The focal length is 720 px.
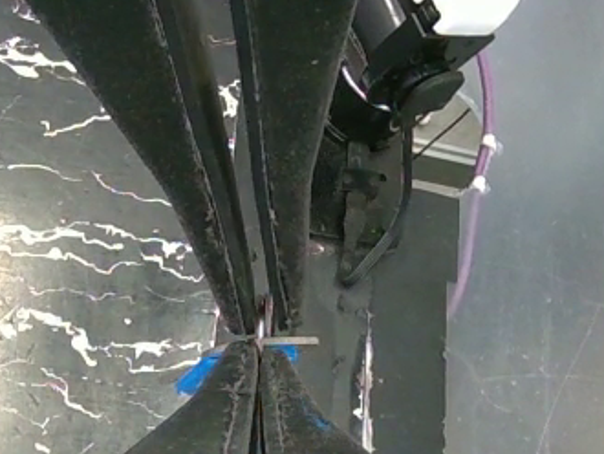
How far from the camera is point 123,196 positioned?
45.1 centimetres

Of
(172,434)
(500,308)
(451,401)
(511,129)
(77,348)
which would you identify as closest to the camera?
(172,434)

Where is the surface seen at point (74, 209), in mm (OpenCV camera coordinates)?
(-141, -11, 438)

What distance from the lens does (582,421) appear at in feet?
1.610

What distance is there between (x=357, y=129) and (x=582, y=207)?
0.195m

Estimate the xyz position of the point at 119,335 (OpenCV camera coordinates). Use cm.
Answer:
(-10.8, 6.5, 41.9)

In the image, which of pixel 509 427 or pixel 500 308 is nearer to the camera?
pixel 509 427

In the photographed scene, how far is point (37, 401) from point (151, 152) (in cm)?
32.7

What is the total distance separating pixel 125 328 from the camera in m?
0.421

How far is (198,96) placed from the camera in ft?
0.350

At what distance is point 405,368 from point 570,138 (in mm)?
243

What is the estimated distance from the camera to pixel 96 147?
0.457 meters

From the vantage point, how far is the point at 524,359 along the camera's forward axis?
1.622ft

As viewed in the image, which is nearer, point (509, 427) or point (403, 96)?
point (403, 96)

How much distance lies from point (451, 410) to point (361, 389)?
63 millimetres

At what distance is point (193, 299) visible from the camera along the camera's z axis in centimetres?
44.0

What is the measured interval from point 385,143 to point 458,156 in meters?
0.064

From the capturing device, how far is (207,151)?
113 millimetres

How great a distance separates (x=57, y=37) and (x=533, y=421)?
1.493 feet

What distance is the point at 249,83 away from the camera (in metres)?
0.105

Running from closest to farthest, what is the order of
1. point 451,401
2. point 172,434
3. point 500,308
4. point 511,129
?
1. point 172,434
2. point 451,401
3. point 500,308
4. point 511,129

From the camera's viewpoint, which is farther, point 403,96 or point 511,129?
point 511,129

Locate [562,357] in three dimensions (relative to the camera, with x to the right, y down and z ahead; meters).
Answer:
(0.182, 0.092, 0.504)
